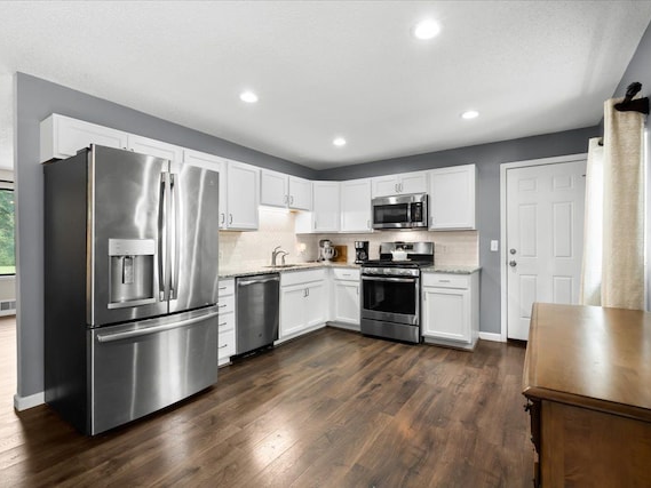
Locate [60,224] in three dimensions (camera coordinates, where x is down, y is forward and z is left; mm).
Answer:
(-139, 2381, 1907)

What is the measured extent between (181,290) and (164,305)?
0.55 ft

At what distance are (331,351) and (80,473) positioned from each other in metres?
2.41

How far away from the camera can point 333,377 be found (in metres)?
3.01

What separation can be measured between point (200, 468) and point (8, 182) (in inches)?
265

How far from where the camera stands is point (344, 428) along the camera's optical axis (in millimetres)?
2181

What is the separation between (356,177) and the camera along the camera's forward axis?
207 inches

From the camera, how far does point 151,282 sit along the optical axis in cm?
238

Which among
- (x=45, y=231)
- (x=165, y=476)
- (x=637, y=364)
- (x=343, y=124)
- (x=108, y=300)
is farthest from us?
(x=343, y=124)

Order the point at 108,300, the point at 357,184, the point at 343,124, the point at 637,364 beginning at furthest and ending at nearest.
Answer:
the point at 357,184, the point at 343,124, the point at 108,300, the point at 637,364

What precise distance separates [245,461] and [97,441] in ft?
3.26

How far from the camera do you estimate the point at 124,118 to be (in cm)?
305

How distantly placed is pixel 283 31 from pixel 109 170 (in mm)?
1423

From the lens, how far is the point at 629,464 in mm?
729

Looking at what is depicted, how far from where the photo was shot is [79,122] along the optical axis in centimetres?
258

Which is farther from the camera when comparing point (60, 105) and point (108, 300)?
point (60, 105)

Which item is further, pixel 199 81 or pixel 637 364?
pixel 199 81

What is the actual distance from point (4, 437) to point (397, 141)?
4.34 meters

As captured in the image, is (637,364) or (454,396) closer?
(637,364)

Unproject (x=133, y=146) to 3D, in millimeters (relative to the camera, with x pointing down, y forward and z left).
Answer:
(-862, 2933, 1702)

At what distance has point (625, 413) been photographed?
2.32ft

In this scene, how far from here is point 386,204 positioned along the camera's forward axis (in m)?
4.56

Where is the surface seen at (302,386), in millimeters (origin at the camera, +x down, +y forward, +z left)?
(1222, 2814, 193)
